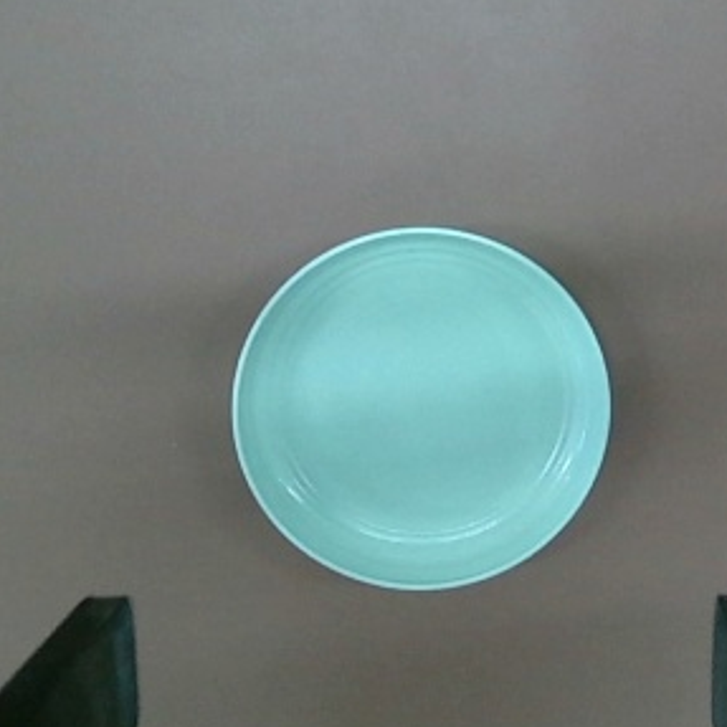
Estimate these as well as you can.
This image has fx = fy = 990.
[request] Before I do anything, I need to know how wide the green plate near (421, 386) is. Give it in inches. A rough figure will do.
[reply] 8 inches.
